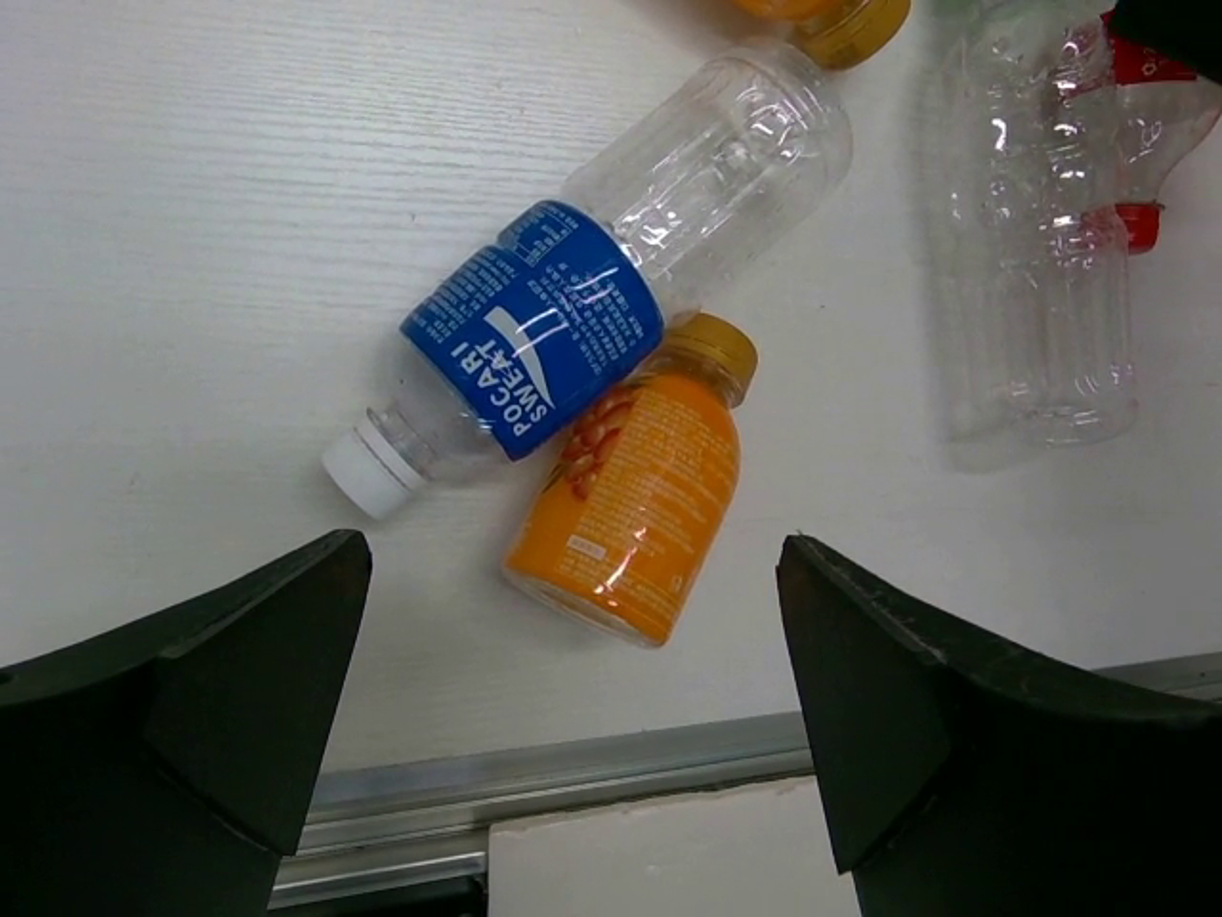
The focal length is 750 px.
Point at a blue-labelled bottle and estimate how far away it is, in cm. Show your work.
Location: (554, 314)
Endpoints: (345, 492), (825, 78)
Size in the image = √((825 - 345)² + (492 - 78)²) = 634 px
True size ≈ 20.9 cm
Distance from the camera = focal length · true size / size in the image = 750 · 20.9 / 634 = 24.7 cm
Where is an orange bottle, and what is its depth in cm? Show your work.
Location: (621, 526)
Endpoints: (571, 434), (728, 504)
Size in the image = √((728 - 571)² + (504 - 434)²) = 172 px
True size ≈ 5.8 cm
Distance from the camera = focal length · true size / size in the image = 750 · 5.8 / 172 = 25.3 cm
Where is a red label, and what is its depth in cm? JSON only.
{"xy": [1138, 65], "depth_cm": 31.1}
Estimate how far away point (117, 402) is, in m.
0.249
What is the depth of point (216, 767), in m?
0.094
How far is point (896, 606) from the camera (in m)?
0.103
